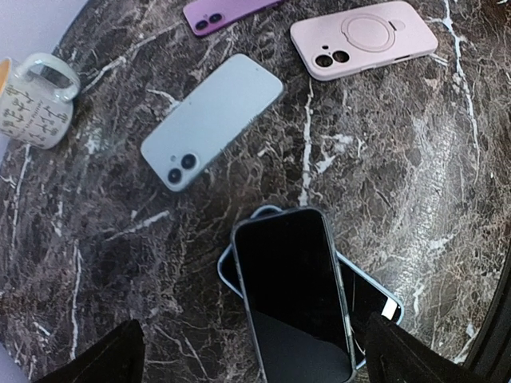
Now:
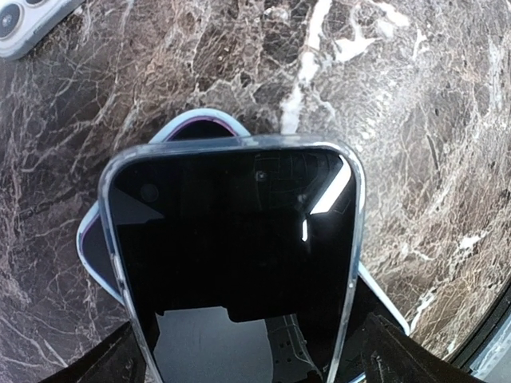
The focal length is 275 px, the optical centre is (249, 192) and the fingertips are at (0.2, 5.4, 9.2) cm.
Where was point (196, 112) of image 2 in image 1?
[264, 207]
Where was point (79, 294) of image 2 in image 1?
[214, 301]
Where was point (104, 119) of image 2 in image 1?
[227, 215]
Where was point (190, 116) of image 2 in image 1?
[261, 208]
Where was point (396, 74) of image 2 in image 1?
[350, 168]
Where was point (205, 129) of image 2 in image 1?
[268, 211]
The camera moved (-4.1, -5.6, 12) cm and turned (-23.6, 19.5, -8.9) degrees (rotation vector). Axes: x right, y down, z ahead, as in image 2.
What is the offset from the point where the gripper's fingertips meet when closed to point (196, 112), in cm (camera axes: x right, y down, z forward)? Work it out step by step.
Match in image 1: (264, 207)
Lens distortion: too large to triangulate
Depth by eye ~ 7.8 cm
Right of the camera = (x - centre x) * depth / focal length = (196 - 249) * 7.8 / 275 = -1.5 cm
Down from the camera = (y - centre y) * depth / focal length = (112 - 192) * 7.8 / 275 = -2.3 cm
From the fingertips = (right, down, depth) - fingertips = (-1.5, -2.3, 7.8) - (0.2, 5.4, 9.2) = (-1.7, -7.7, -1.4) cm
Is that point where the fingertips would close? no
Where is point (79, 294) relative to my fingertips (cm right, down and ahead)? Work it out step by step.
Match in image 1: (214, 301)
Lens distortion: noticeable, but triangulation still works here
Without the rotation = (214, 301) rotated by (23.6, -19.5, 8.9) degrees = (107, 173)
Disparity in y = 173 - 294 = -121 px
Pixels from centre = 173 - 192 = -19 px
Depth = (focal length * move down - pixels from centre * move ahead) / disparity = (275 * (-5.6) - (-19) * 12) / (-121) = (-1540 - (-228)) / (-121) = -1312 / (-121) = 10.8 cm
Right of the camera ~ -8.1 cm
Down from the camera ~ 4.9 cm
From the fingertips = (right, down, depth) - fingertips = (-8.1, 4.9, 10.8) - (0.2, 5.4, 9.2) = (-8.3, -0.5, 1.6) cm
Is that point where the fingertips would close? no
